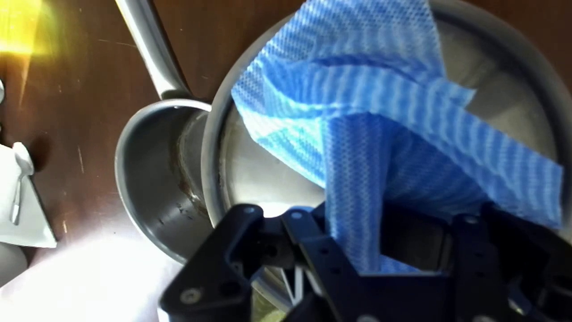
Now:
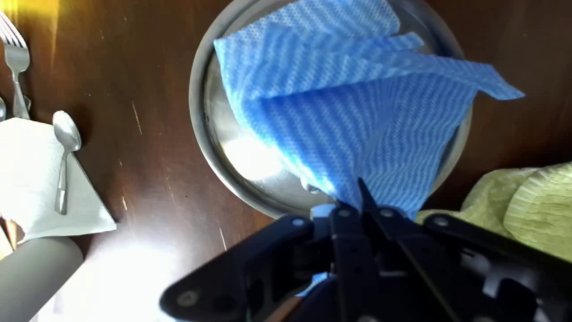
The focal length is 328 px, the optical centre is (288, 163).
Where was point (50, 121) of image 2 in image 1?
[11, 148]
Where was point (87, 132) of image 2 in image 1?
[41, 162]
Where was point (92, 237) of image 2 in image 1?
[36, 249]
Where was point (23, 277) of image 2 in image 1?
out of view
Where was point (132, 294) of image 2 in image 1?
[65, 307]
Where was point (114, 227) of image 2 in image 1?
[54, 245]
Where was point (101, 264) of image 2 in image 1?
[42, 274]
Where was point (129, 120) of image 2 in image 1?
[75, 160]
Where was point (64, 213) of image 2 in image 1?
[16, 223]
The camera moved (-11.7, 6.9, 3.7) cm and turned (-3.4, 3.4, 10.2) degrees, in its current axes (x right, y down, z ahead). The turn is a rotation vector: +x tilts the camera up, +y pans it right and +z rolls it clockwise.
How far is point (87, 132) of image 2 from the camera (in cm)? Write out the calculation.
Same point in image 1: (41, 162)
Lens distortion: small
Without the rotation = (41, 162) rotated by (3.4, -3.4, -10.2) degrees = (12, 190)
Disparity in x = 12 - 87 = -75 px
Pixels from centre = 12 - 288 = -276 px
Depth = (focal length · move right - pixels from centre · move ahead) / disparity = (328 · (-11.7) - (-276) · 3.7) / (-75) = (-3837.6 - (-1021.2)) / (-75) = -2816.4 / (-75) = 37.6 cm
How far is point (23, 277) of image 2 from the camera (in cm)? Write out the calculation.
Same point in image 1: out of view, so can't triangulate
Depth by eye ≈ 39.6 cm
